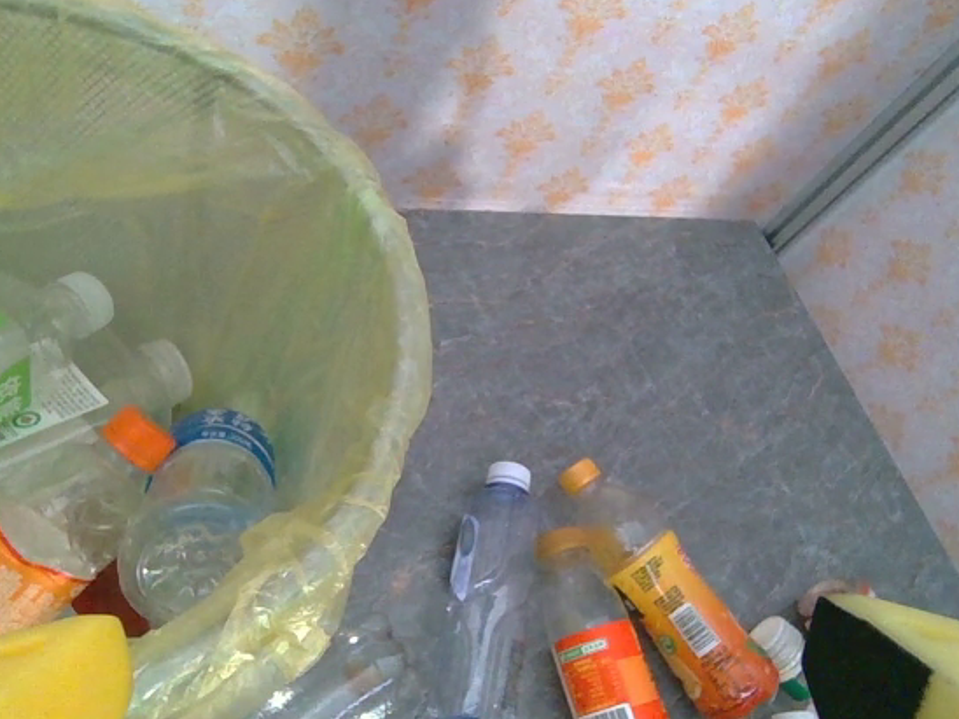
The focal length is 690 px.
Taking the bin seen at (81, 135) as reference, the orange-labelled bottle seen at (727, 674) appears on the right side in the photo.
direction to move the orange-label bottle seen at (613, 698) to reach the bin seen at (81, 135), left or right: left
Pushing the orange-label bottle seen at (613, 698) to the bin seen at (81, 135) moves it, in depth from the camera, closer
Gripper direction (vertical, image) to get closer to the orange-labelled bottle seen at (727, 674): down.
